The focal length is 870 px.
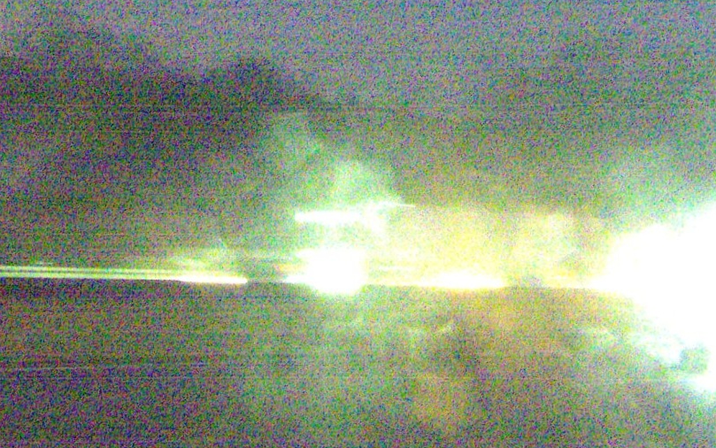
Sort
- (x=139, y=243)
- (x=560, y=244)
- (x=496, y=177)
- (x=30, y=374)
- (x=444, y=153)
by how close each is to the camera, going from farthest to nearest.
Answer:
(x=496, y=177) > (x=444, y=153) > (x=560, y=244) > (x=139, y=243) > (x=30, y=374)

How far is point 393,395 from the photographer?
9.81 meters

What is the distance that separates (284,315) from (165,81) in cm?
3849

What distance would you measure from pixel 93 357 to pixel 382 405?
543 centimetres

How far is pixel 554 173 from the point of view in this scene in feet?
221

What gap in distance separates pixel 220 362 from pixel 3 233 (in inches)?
1131

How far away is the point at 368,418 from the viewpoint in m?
8.33

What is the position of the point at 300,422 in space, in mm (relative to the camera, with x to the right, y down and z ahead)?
(-542, 1780, 8029)

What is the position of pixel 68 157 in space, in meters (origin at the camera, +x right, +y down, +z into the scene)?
(-13.99, -3.09, 41.31)

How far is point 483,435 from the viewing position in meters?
7.71

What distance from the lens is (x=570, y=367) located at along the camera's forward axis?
45.2 feet

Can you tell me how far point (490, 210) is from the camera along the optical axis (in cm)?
4064

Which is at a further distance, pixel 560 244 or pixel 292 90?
pixel 292 90

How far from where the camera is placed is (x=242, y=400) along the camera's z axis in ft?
29.3

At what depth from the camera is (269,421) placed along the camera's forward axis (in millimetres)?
7996

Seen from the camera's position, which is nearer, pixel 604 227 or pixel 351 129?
pixel 604 227

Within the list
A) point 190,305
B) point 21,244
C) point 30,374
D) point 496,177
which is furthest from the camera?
point 496,177

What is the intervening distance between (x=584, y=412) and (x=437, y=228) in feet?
97.4

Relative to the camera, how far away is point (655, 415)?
916cm

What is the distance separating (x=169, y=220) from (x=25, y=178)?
727cm

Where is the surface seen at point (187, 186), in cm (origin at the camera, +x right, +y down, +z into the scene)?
(-865, -181, 4356)

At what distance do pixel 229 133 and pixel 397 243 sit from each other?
1548 centimetres
